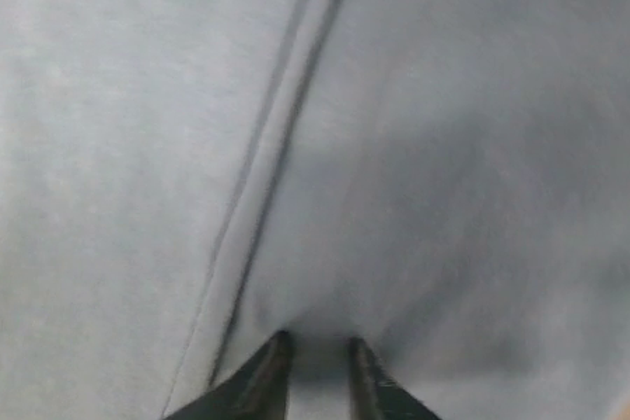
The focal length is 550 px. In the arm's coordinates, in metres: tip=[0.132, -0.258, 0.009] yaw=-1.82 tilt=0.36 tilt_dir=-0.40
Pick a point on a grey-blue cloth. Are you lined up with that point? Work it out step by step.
Grey-blue cloth: at (492, 161)
Where the gripper would land: (317, 346)
Gap right in the image ≈ 0.039 m
Gap up in the image ≈ 0.052 m
Image right, in the arm's axes = (cos(yaw), sin(yaw)) = (cos(-1.82), sin(-1.82)) = (-0.247, -0.969)
Image up, in the arm's axes = (-sin(yaw), cos(yaw)) = (0.969, -0.247)
Move = gap right × image right + gap up × image up = 0.039 × (-0.247, -0.969) + 0.052 × (0.969, -0.247) = (0.041, -0.051) m
New position = tip + move = (0.132, -0.258) + (0.041, -0.051) = (0.173, -0.309) m
Length of the move = √(0.041² + (-0.051)²) = 0.065 m
Lined up (within 0.02 m)? 0.065 ≥ 0.02, so no
